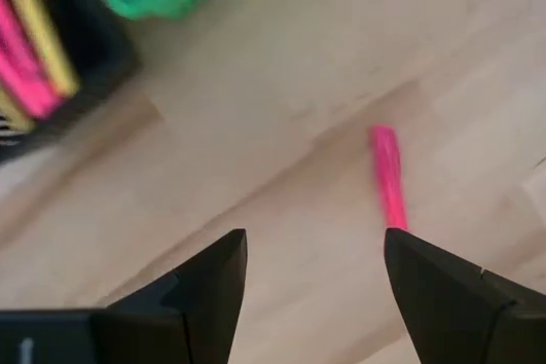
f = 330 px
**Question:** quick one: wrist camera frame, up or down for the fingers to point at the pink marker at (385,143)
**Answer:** up

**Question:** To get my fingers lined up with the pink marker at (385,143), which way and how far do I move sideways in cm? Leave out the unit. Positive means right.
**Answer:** 4.7

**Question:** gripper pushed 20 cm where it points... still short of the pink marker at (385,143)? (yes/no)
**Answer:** No

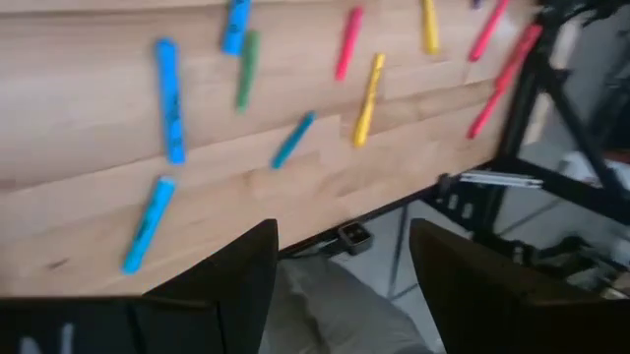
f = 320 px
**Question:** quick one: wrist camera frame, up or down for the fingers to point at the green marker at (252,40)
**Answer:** up

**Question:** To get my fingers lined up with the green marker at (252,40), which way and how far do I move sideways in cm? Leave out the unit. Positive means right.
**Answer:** -8.0

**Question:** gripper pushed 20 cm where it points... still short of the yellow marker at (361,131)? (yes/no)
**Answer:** Yes

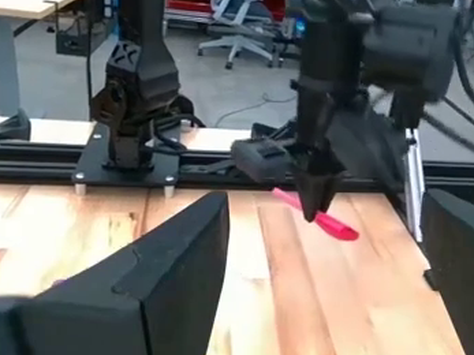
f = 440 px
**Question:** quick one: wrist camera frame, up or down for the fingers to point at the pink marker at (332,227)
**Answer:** down

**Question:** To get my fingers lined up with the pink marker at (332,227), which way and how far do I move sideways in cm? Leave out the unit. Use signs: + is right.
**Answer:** 4.2

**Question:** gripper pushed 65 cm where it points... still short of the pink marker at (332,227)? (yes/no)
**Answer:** No

